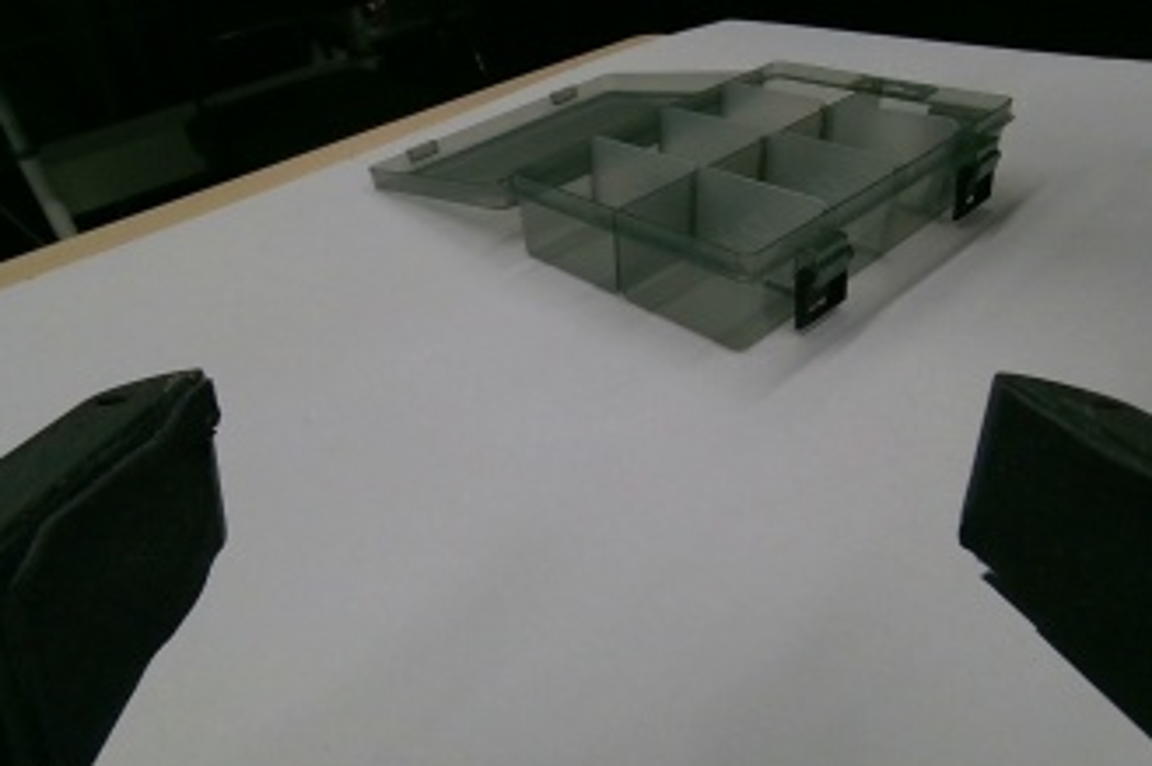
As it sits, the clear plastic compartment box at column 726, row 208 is 4.8 centimeters tall.
